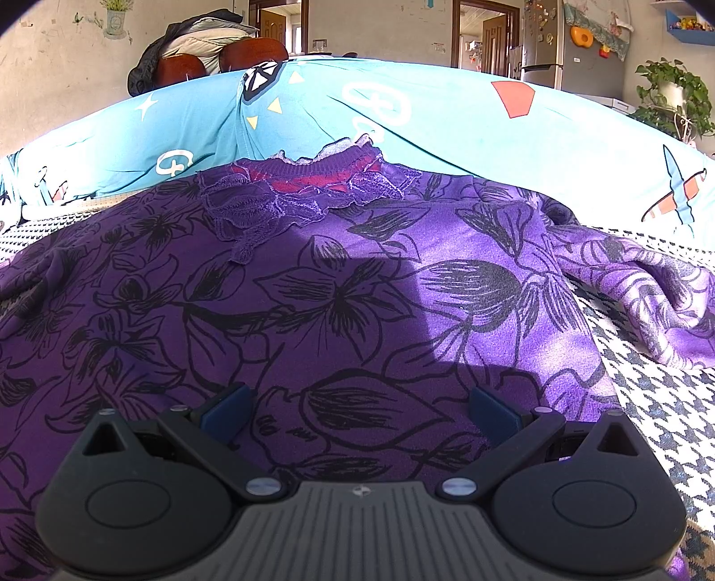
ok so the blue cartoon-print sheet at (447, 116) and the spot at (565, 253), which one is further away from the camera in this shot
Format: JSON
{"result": "blue cartoon-print sheet at (447, 116)"}

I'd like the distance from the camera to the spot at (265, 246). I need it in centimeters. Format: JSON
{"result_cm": 24}

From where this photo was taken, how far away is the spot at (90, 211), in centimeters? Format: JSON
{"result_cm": 39}

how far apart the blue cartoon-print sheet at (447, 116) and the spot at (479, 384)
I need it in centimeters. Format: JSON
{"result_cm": 34}

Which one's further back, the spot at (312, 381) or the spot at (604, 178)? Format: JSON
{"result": "spot at (604, 178)"}

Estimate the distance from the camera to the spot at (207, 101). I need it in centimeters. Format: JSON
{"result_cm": 36}

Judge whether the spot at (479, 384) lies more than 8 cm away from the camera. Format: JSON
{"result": true}

